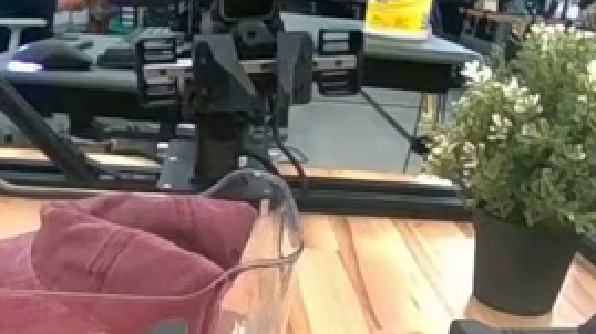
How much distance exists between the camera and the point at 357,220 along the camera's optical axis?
0.755m

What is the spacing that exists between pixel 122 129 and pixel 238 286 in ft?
2.622

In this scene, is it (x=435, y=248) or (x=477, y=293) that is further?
(x=435, y=248)

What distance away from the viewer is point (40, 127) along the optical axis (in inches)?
28.90

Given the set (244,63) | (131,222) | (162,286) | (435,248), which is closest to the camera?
(162,286)

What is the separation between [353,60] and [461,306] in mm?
220

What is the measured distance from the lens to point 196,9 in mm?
589

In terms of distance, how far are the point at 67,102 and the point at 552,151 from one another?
79.5cm

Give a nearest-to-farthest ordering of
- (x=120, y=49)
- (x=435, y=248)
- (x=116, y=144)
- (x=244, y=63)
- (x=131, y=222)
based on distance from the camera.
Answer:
(x=131, y=222) < (x=244, y=63) < (x=435, y=248) < (x=116, y=144) < (x=120, y=49)

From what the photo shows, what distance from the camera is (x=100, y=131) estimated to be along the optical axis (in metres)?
1.119

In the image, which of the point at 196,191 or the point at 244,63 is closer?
the point at 244,63

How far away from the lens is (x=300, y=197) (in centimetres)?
77.5

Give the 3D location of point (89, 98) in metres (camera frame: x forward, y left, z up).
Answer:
(1.089, 0.319, 0.103)

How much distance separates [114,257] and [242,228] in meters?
0.124

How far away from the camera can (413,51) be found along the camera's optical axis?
3.613ft

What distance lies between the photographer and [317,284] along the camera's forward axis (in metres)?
0.593

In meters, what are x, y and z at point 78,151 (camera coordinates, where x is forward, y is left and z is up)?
(0.753, 0.233, 0.016)

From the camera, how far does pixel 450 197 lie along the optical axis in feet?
2.671

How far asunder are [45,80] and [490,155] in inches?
30.43

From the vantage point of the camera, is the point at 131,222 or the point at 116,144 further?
the point at 116,144

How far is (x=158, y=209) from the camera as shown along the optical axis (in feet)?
1.498

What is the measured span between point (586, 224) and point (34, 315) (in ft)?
1.202

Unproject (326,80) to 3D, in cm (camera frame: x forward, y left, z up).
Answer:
(60.6, -2.3, 7.0)
